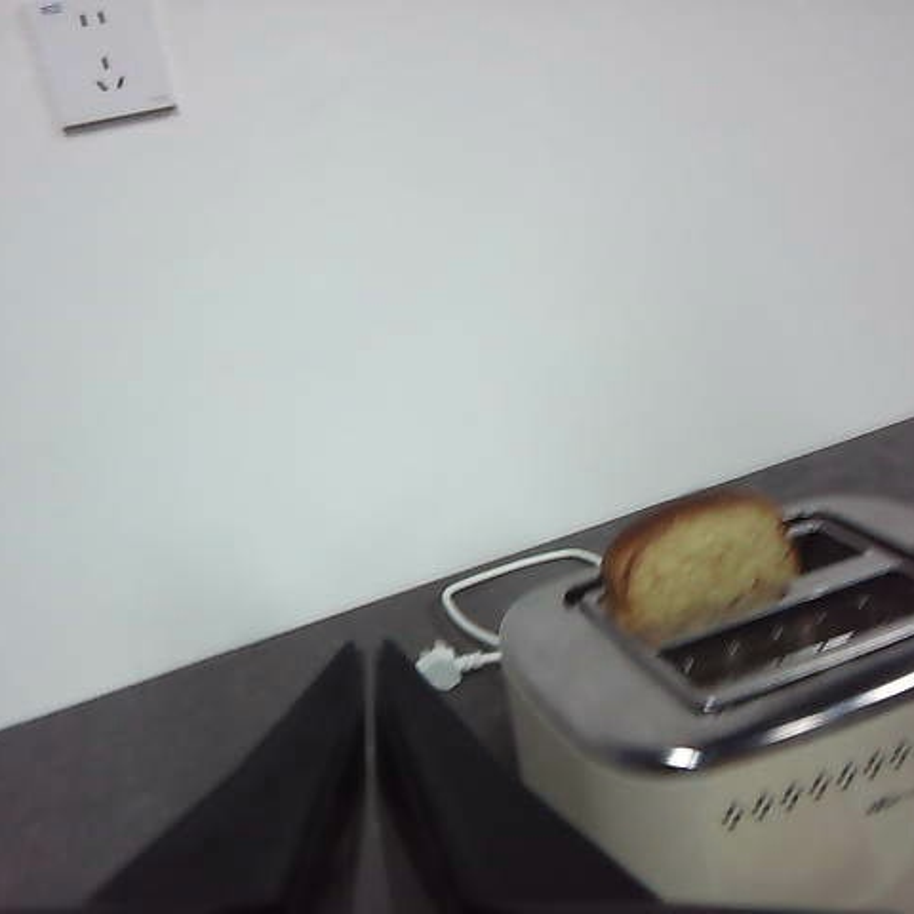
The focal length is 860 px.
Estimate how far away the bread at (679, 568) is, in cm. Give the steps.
Actual size ≈ 10.0 cm
Edge pixels: (605, 598), (784, 527)
Size in the image = sqrt((784 - 605)^2 + (598 - 527)^2) = 193 px
Depth = focal length * actual size / size in the image = 860 * 10.0 / 193 = 44.6 cm
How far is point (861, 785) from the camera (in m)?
0.366
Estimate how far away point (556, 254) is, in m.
0.810
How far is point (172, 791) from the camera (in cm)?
65.7
